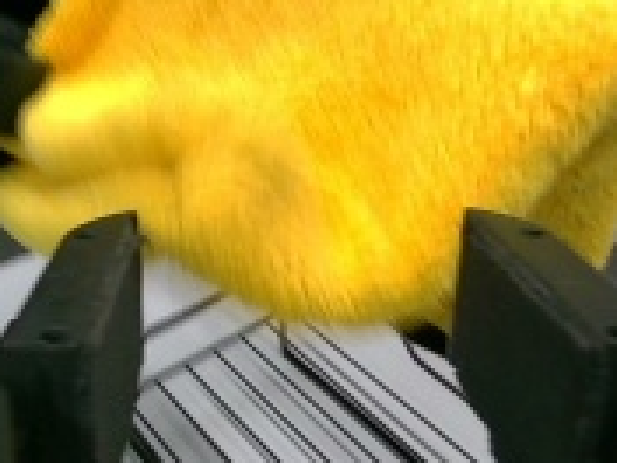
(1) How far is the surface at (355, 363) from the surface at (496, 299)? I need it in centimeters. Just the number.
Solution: 35.4
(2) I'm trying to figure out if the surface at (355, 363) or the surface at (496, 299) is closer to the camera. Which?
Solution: surface at (496, 299)
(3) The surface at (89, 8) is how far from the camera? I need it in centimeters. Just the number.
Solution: 19.7
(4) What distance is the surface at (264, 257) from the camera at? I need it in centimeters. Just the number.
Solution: 17.0
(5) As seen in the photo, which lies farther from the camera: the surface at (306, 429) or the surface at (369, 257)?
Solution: surface at (306, 429)
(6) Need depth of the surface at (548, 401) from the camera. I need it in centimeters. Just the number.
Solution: 8.1
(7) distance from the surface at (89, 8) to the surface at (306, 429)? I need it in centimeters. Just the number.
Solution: 26.4
